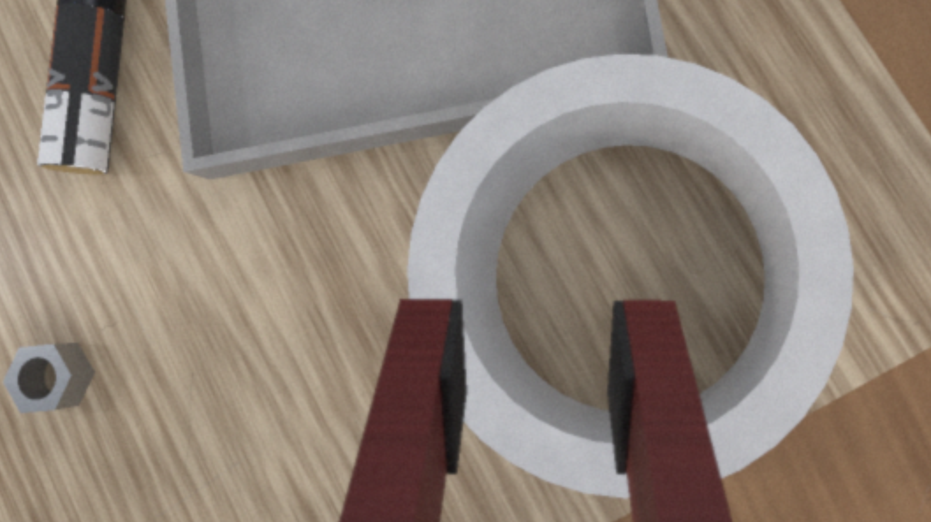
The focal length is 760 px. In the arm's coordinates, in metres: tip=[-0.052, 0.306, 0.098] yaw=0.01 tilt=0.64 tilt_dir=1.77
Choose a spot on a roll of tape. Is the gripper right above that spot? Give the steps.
Roll of tape: pixel (694, 132)
Spot straight below the gripper: (588, 325)
Offset right in the image: about 0.028 m
Offset up in the image: about 0.048 m
Image right, in the arm's axes = (cos(yaw), sin(yaw)) = (cos(0.01), sin(0.01)) = (1.000, 0.010)
Image up, in the arm's axes = (-sin(yaw), cos(yaw)) = (-0.010, 1.000)
Move = offset right * image right + offset up * image up = 0.028 * (1.000, 0.010) + 0.048 * (-0.010, 1.000) = (0.028, 0.048) m
New position = tip + move = (-0.052, 0.306) + (0.028, 0.048) = (-0.024, 0.354) m
Distance to move = sqrt(0.028^2 + 0.048^2) = 0.056 m
Lined up (within 0.02 m)? 0.056 >= 0.02, so no
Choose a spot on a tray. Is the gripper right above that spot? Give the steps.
Tray: pixel (379, 21)
Spot straight below the gripper: (588, 325)
Offset right in the image: about -0.063 m
Offset up in the image: about 0.091 m
Image right, in the arm's axes = (cos(yaw), sin(yaw)) = (cos(0.01), sin(0.01)) = (1.000, 0.010)
Image up, in the arm's axes = (-sin(yaw), cos(yaw)) = (-0.010, 1.000)
Move = offset right * image right + offset up * image up = -0.063 * (1.000, 0.010) + 0.091 * (-0.010, 1.000) = (-0.064, 0.090) m
New position = tip + move = (-0.052, 0.306) + (-0.064, 0.090) = (-0.116, 0.396) m
Distance to move = sqrt((-0.064)^2 + 0.090^2) = 0.110 m
Lined up (within 0.02 m)? 0.110 >= 0.02, so no
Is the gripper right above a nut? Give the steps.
Nut: pixel (34, 384)
Spot straight below the gripper: (588, 325)
Offset right in the image: about -0.168 m
Offset up in the image: about -0.018 m
Image right, in the arm's axes = (cos(yaw), sin(yaw)) = (cos(0.01), sin(0.01)) = (1.000, 0.010)
Image up, in the arm's axes = (-sin(yaw), cos(yaw)) = (-0.010, 1.000)
Move = offset right * image right + offset up * image up = -0.168 * (1.000, 0.010) + (-0.018) * (-0.010, 1.000) = (-0.168, -0.020) m
New position = tip + move = (-0.052, 0.306) + (-0.168, -0.020) = (-0.220, 0.286) m
Distance to move = sqrt((-0.168)^2 + (-0.020)^2) = 0.169 m
Lined up (within 0.02 m)? 0.169 >= 0.02, so no
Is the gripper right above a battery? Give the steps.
Battery: pixel (83, 65)
Spot straight below the gripper: (588, 325)
Offset right in the image: about -0.149 m
Offset up in the image: about 0.076 m
Image right, in the arm's axes = (cos(yaw), sin(yaw)) = (cos(0.01), sin(0.01)) = (1.000, 0.010)
Image up, in the arm's axes = (-sin(yaw), cos(yaw)) = (-0.010, 1.000)
Move = offset right * image right + offset up * image up = -0.149 * (1.000, 0.010) + 0.076 * (-0.010, 1.000) = (-0.150, 0.075) m
New position = tip + move = (-0.052, 0.306) + (-0.150, 0.075) = (-0.202, 0.381) m
Distance to move = sqrt((-0.150)^2 + 0.075^2) = 0.168 m
Lined up (within 0.02 m)? 0.168 >= 0.02, so no
